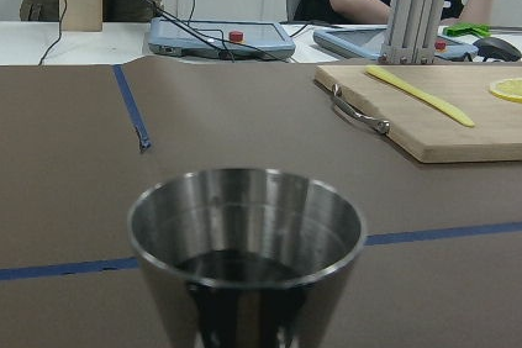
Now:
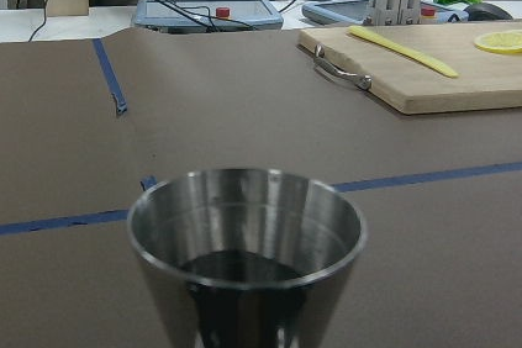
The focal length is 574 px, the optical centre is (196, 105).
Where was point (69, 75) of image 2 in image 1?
[92, 105]
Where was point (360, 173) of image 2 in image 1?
[381, 225]
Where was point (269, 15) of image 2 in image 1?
[281, 41]
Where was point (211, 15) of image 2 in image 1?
[224, 38]
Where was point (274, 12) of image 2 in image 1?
[286, 38]
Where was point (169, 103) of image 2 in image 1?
[191, 139]
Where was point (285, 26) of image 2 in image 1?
[298, 54]
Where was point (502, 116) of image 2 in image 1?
[518, 169]
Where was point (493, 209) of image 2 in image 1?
[511, 270]
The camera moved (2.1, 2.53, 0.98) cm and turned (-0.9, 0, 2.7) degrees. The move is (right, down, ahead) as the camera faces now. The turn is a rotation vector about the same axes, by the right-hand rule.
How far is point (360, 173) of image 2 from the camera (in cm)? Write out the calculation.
Same point in image 1: (381, 225)
Lens distortion: small
Corrected for the turn = (381, 225) rotated by (0.9, 0, -2.7) degrees = (386, 207)
Parallax in y = 207 − 173 = 34 px
Pixels from centre = 207 − 105 = 102 px
Depth = (focal length × move down − pixels from centre × move ahead) / parallax = (574 × 2.53 − 102 × 0.98) / 34 = (1452.22 − 99.96) / 34 = 1352.26 / 34 = 39.8 cm
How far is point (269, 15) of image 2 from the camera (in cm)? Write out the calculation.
Same point in image 1: (281, 41)
Lens distortion: small
Corrected for the turn = (281, 41) rotated by (0.9, 0, -2.7) degrees = (278, 28)
Parallax in y = 28 − 15 = 13 px
Pixels from centre = 28 − 105 = -77 px
Depth = (focal length × move down − pixels from centre × move ahead) / parallax = (574 × 2.53 − (-77) × 0.98) / 13 = (1452.22 − (-75.46)) / 13 = 1527.68 / 13 = 117.5 cm
